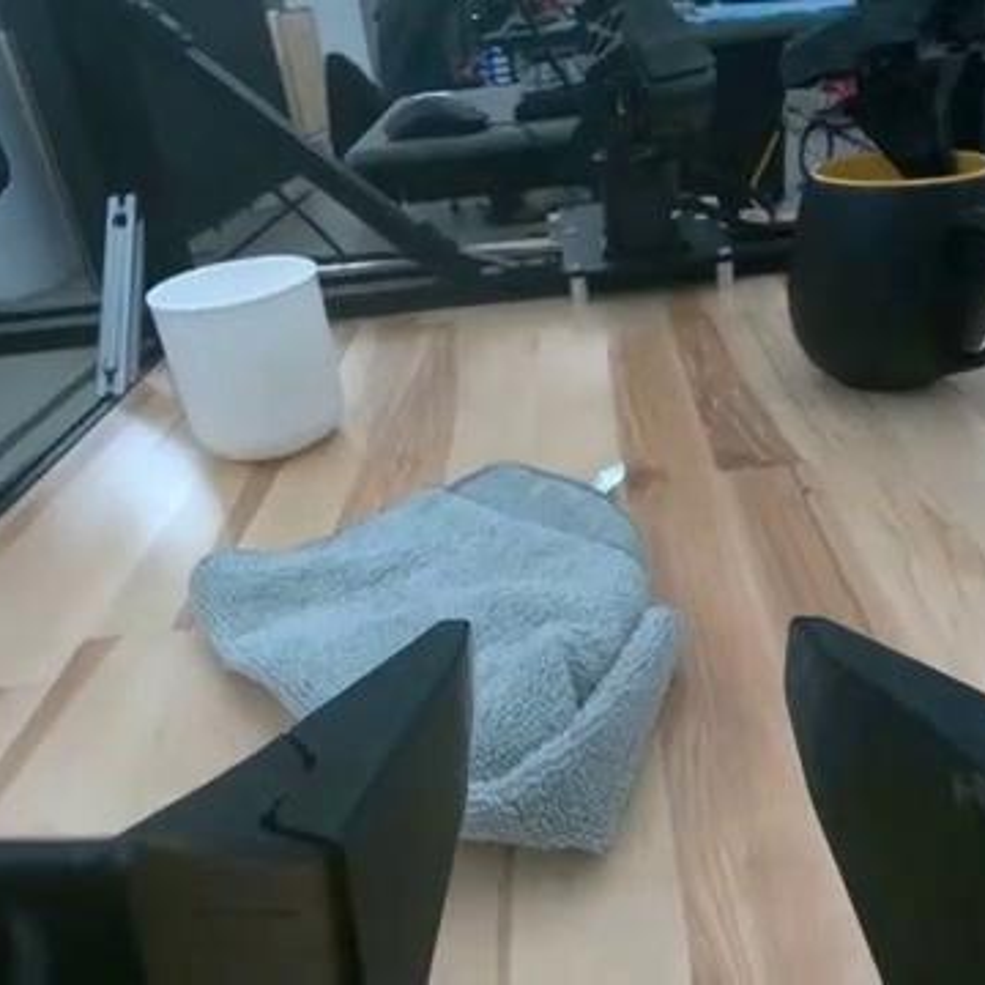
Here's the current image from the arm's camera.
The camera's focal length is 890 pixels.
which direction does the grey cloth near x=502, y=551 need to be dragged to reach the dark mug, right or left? right
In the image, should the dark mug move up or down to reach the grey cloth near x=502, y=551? down
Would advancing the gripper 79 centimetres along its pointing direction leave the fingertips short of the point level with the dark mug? no
